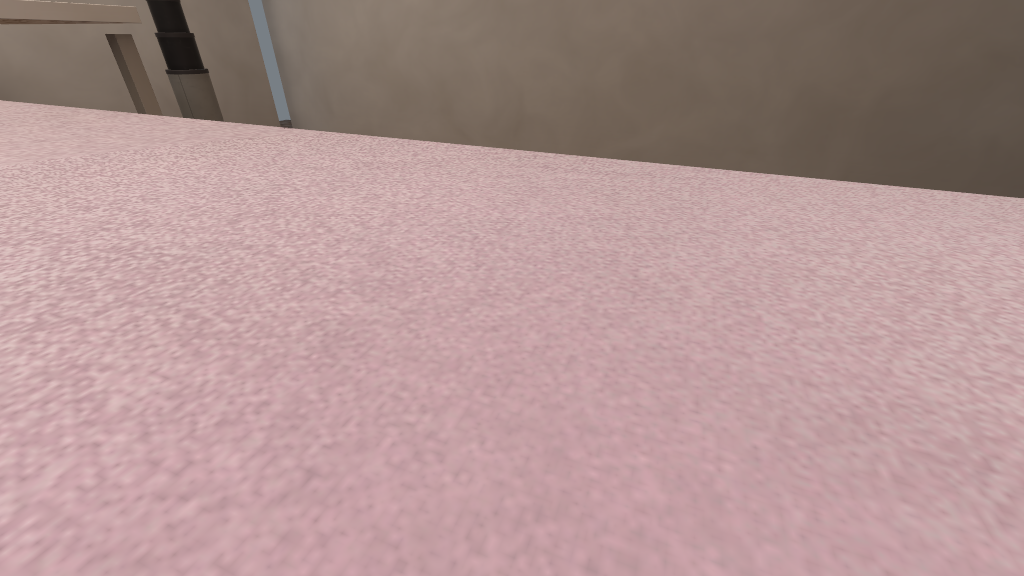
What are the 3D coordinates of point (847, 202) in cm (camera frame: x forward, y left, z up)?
(34.4, -27.4, 7.0)

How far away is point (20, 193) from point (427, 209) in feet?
1.13

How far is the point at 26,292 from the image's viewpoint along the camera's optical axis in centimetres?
21.4

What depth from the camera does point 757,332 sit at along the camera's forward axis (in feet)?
0.62

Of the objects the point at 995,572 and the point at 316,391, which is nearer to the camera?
the point at 995,572

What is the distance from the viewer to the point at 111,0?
7.462 ft

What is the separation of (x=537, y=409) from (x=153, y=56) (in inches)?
136.87

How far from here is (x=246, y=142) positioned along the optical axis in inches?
20.65

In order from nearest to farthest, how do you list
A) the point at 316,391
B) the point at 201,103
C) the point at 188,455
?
1. the point at 188,455
2. the point at 316,391
3. the point at 201,103

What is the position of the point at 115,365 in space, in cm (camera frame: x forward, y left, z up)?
(16.7, 15.8, -3.1)

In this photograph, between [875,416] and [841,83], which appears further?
[841,83]

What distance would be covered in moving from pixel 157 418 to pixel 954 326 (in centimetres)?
33.1

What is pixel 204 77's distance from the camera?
71.27 inches

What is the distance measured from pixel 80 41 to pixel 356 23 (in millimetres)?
1502

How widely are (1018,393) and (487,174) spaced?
0.36 metres

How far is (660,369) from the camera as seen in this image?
0.17 meters

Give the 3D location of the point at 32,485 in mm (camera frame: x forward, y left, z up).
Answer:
(122, 139, -57)

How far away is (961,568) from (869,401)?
59 mm

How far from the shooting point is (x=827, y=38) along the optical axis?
2.10 metres

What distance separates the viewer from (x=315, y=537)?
0.11 m

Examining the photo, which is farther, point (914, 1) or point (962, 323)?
point (914, 1)

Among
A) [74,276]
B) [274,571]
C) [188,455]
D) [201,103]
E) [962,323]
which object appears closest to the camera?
[274,571]

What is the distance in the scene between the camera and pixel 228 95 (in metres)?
2.94
